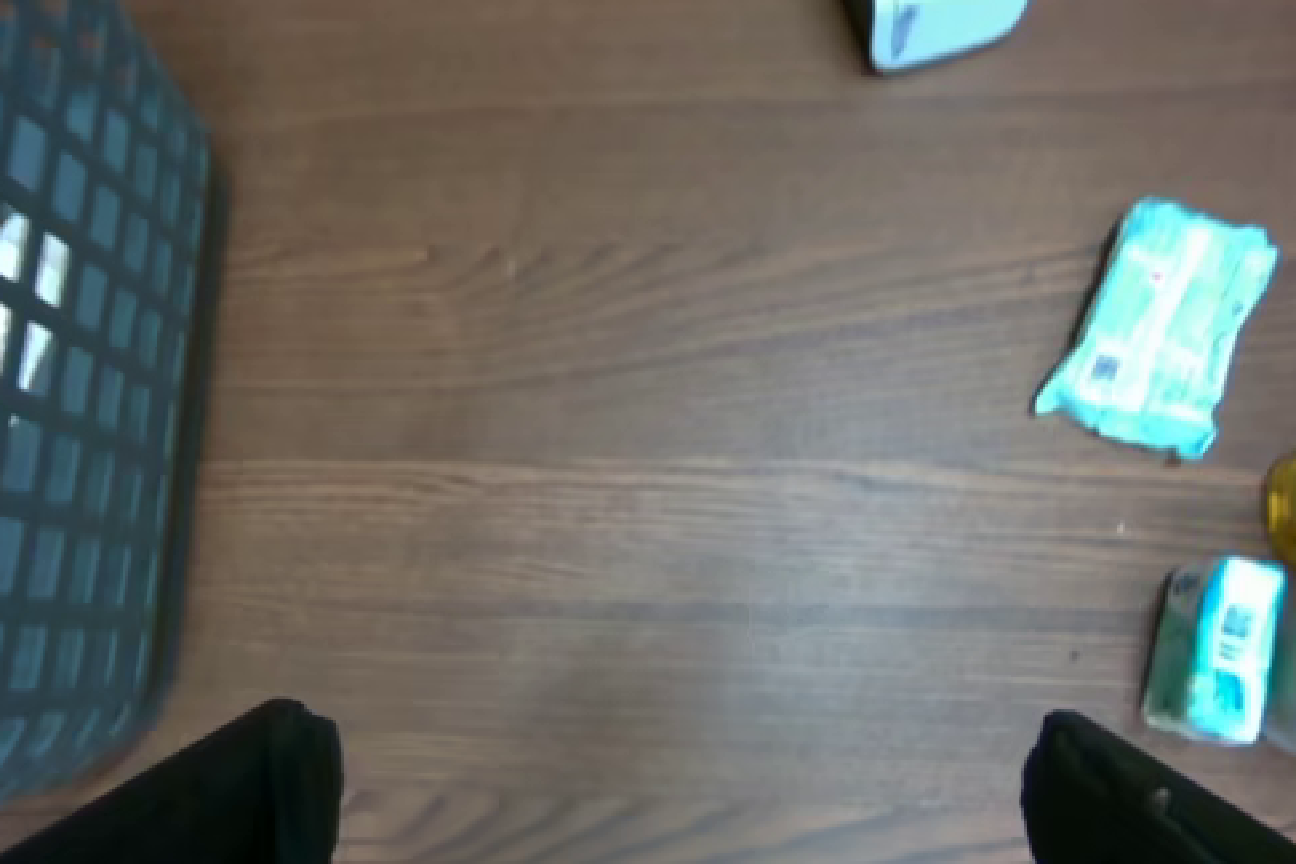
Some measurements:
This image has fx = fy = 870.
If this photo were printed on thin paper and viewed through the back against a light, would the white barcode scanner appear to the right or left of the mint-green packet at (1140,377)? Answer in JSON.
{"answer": "right"}
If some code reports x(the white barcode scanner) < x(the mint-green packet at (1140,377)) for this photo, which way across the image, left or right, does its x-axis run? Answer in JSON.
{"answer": "right"}
